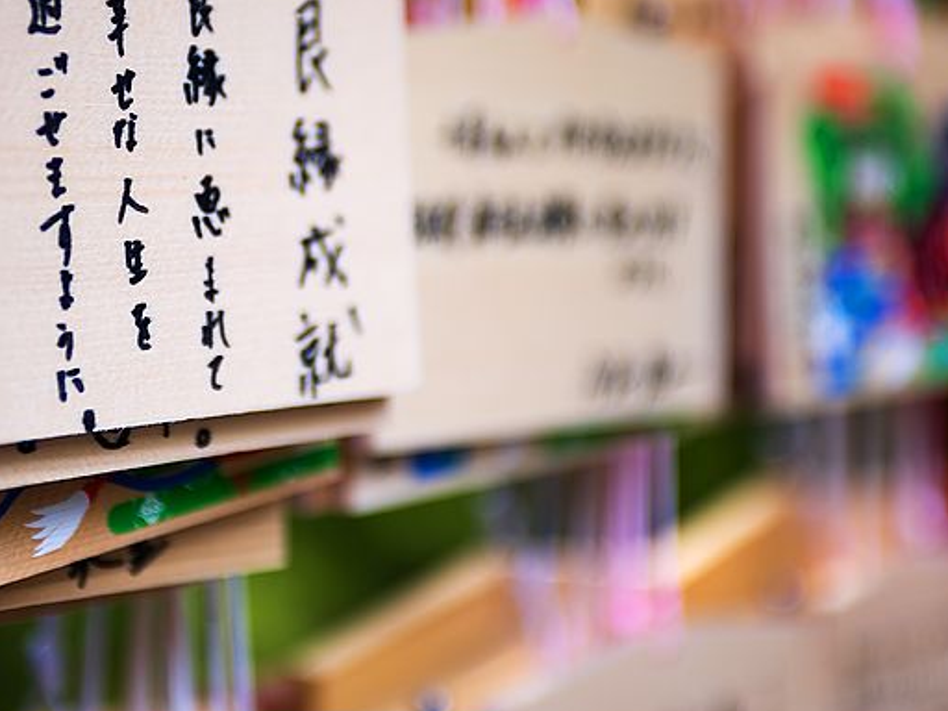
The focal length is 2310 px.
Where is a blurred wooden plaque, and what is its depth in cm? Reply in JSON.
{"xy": [563, 232], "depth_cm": 57.5}
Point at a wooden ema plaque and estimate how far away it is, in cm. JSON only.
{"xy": [108, 165], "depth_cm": 40.9}
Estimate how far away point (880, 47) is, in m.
0.664
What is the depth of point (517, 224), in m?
0.561
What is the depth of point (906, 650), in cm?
71.8
